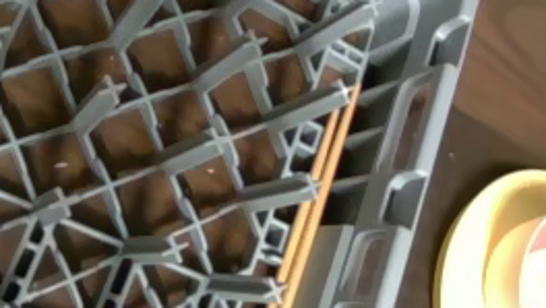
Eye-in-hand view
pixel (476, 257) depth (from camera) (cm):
46
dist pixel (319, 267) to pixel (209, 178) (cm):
8
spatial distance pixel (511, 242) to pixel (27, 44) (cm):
33
